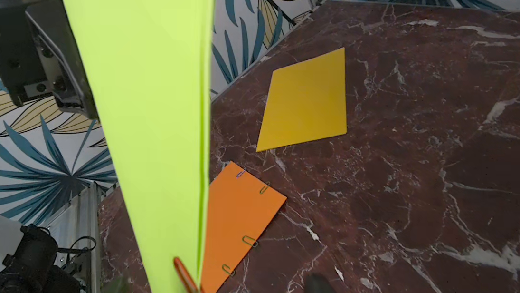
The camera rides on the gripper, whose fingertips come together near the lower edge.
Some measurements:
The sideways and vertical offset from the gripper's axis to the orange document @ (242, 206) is 3.9 centimeters right and 24.6 centimeters down.
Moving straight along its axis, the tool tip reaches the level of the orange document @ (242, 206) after 30.4 centimeters.
